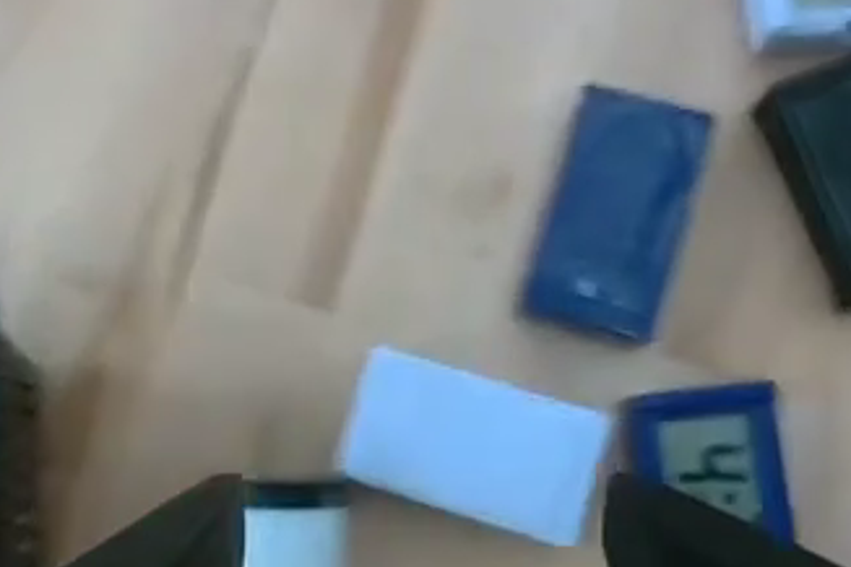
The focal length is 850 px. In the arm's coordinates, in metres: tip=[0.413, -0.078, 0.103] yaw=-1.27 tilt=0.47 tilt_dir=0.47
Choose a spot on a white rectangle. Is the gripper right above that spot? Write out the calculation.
White rectangle: pixel (474, 446)
Going straight down, the gripper lands at: (432, 479)
Offset right in the picture ~ 0.011 m
Offset up in the picture ~ 0.008 m
Picture right, in the arm's axes = (cos(yaw), sin(yaw)) = (cos(-1.27), sin(-1.27)) = (0.296, -0.955)
Picture up, in the arm's axes = (-sin(yaw), cos(yaw)) = (0.955, 0.296)
Move = offset right * picture right + offset up * picture up = 0.011 * (0.296, -0.955) + 0.008 * (0.955, 0.296) = (0.011, -0.008) m
New position = tip + move = (0.413, -0.078) + (0.011, -0.008) = (0.424, -0.086) m
Distance to move = sqrt(0.011**2 + (-0.008)**2) = 0.014 m
Lined up (within 0.02 m)? 0.014 < 0.02, so yes
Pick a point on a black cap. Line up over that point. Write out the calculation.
Black cap: pixel (297, 492)
Going straight down, the gripper lands at: (432, 479)
Offset right in the picture ~ -0.032 m
Offset up in the picture ~ -0.003 m
Picture right, in the arm's axes = (cos(yaw), sin(yaw)) = (cos(-1.27), sin(-1.27)) = (0.296, -0.955)
Picture up, in the arm's axes = (-sin(yaw), cos(yaw)) = (0.955, 0.296)
Move = offset right * picture right + offset up * picture up = -0.032 * (0.296, -0.955) + (-0.003) * (0.955, 0.296) = (-0.012, 0.030) m
New position = tip + move = (0.413, -0.078) + (-0.012, 0.030) = (0.401, -0.048) m
Distance to move = sqrt((-0.012)**2 + 0.030**2) = 0.032 m
Already lined up (within 0.02 m)? 0.032 >= 0.02, so no
